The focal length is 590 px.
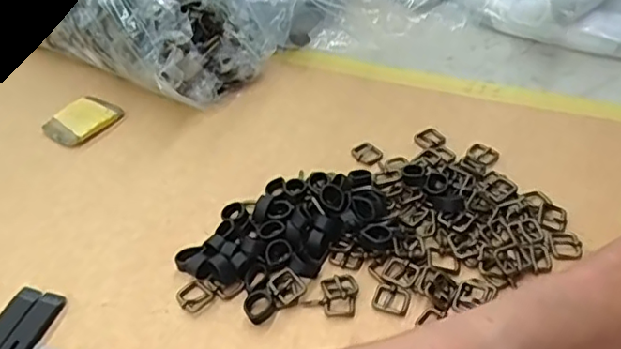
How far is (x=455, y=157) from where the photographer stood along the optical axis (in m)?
0.467

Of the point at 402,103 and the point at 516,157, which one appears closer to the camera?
the point at 516,157

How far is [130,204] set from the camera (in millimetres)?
448

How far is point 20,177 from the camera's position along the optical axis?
1.548ft

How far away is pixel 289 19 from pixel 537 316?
15.92 inches

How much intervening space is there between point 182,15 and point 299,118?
0.138 meters

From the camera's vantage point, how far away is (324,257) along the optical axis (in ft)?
1.323

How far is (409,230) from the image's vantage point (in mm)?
412

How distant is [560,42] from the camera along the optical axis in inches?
22.68

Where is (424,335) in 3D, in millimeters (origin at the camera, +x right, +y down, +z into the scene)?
(47, 67, 244)

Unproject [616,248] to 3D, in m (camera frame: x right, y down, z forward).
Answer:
(0.164, 0.040, 0.316)

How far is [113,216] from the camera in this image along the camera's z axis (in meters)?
0.439

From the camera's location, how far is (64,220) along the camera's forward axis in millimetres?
436

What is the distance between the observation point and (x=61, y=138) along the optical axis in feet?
1.661

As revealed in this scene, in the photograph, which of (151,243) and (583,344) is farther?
(151,243)

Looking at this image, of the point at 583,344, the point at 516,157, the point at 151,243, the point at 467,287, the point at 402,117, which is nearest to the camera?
the point at 583,344

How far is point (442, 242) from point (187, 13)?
300mm

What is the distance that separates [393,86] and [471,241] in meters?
0.200

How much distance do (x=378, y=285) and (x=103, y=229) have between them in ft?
0.669

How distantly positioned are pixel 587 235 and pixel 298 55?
1.048 ft

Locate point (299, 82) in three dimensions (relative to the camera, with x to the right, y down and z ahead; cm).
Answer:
(-1.0, -8.8, 56.3)

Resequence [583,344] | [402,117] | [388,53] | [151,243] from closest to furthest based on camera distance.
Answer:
[583,344] < [151,243] < [402,117] < [388,53]
